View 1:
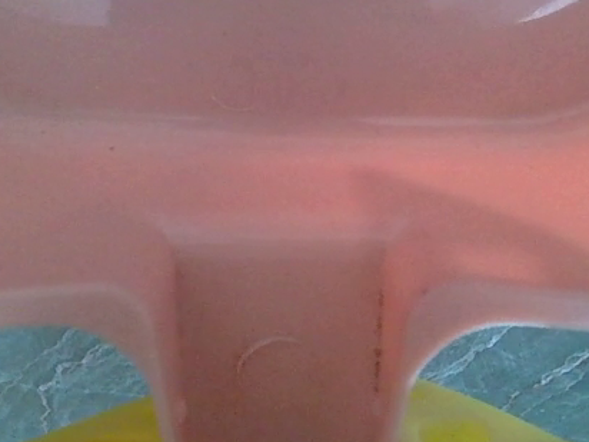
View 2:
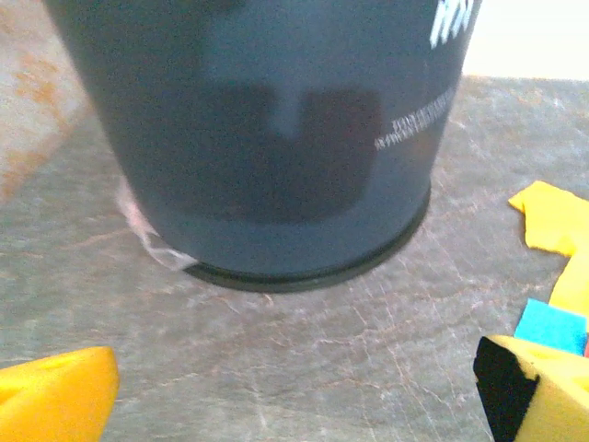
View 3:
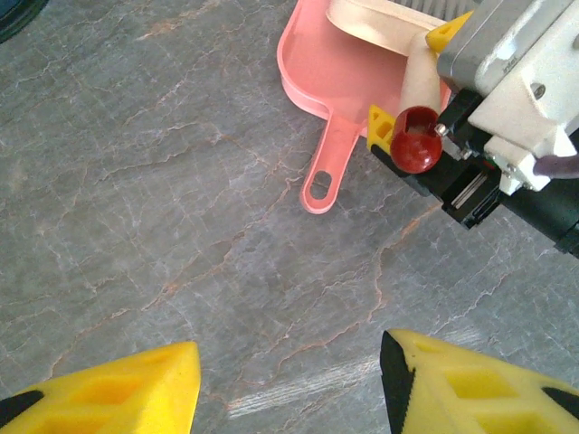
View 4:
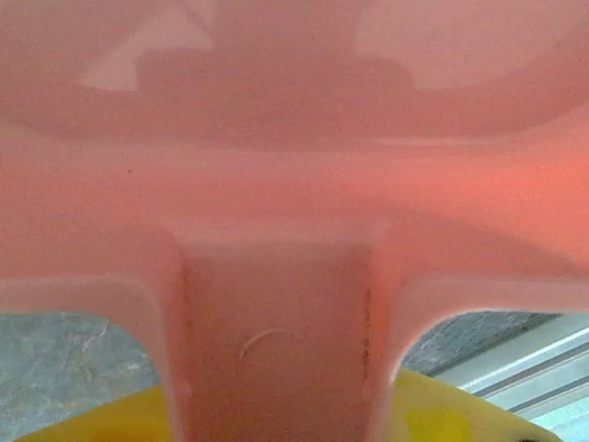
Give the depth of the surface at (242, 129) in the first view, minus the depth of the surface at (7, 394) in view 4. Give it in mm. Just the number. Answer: -115
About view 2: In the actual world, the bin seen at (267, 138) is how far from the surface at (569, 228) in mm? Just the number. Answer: 223
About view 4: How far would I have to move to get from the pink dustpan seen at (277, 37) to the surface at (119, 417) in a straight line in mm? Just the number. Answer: 58
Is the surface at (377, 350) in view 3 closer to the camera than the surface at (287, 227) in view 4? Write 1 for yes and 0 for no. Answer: 0
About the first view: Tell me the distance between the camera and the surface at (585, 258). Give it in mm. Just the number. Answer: 67
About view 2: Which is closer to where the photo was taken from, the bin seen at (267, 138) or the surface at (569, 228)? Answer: bin seen at (267, 138)
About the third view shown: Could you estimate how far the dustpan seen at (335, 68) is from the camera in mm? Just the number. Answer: 295
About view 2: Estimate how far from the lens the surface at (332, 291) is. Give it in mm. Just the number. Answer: 220
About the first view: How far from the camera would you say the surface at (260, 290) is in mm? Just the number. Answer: 63
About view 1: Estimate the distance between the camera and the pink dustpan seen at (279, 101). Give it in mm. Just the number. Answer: 80
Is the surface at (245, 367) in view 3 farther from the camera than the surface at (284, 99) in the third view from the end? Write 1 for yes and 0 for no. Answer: 1
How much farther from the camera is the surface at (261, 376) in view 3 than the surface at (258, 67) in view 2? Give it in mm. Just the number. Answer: 152
